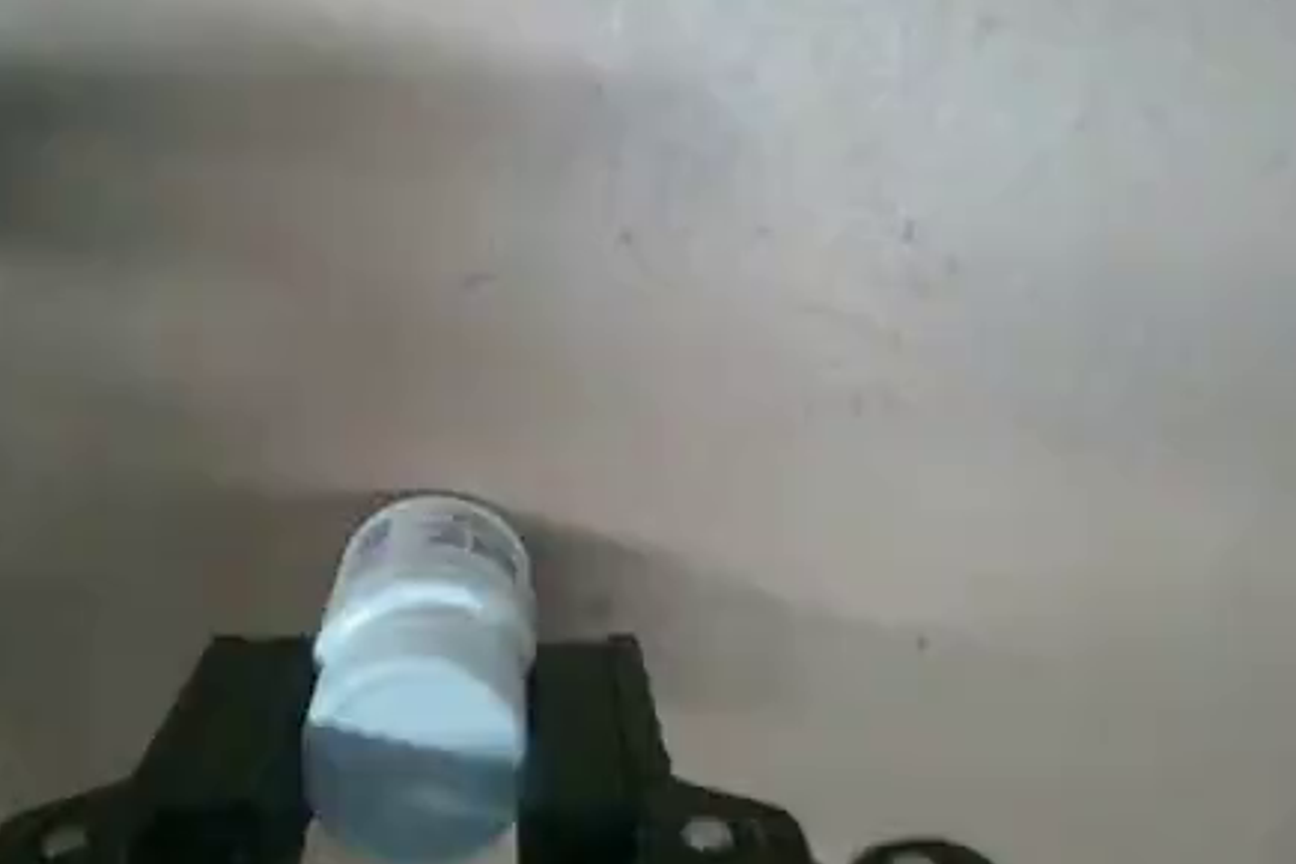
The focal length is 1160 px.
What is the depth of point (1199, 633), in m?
0.201
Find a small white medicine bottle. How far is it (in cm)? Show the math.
Position in the image: (421, 677)
Edge pixels: (315, 668), (526, 686)
Apparent size = sqrt((526 - 315)^2 + (686 - 668)^2) = 212 px
Actual size ≈ 2.5 cm
Depth = focal length * actual size / apparent size = 1160 * 2.5 / 212 = 13.7 cm
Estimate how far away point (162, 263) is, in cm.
18.3
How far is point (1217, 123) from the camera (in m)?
0.183
